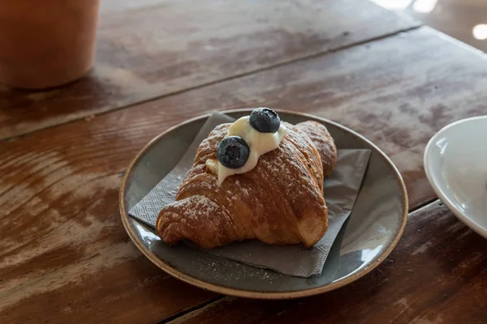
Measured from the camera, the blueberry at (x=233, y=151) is 0.496 metres away.
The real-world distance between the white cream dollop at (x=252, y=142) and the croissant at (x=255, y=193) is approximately 0.034 metres.
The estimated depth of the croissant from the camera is 0.501 metres.
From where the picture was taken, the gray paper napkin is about 0.505 metres away.
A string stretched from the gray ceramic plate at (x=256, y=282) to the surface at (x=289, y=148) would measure 0.098 metres.
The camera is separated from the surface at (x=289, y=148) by 0.519 metres.
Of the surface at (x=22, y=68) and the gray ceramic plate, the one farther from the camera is the surface at (x=22, y=68).
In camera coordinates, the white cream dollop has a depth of 0.507 metres.
